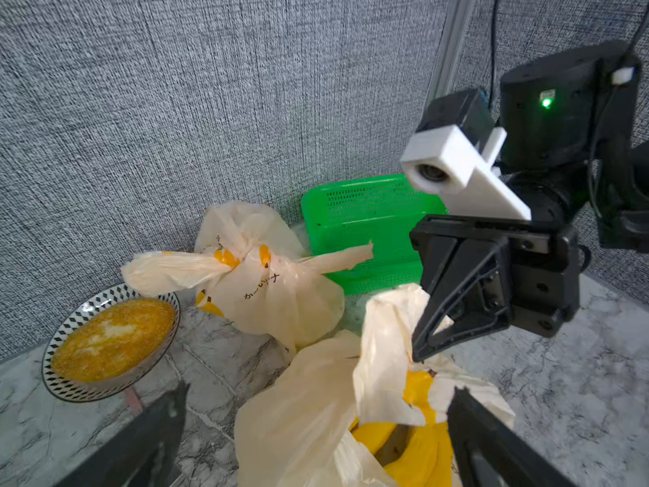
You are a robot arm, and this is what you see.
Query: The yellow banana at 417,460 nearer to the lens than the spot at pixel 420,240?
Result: No.
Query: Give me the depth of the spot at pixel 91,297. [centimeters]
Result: Approximately 51.1 centimeters.
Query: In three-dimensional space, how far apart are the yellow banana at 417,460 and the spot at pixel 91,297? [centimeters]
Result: Approximately 62.0 centimeters.
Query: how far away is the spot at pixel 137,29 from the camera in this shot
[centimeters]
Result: Approximately 36.7 centimeters.
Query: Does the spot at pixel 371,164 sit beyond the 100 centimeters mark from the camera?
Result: No.
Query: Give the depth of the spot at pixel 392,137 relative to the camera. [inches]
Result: Approximately 30.3 inches.
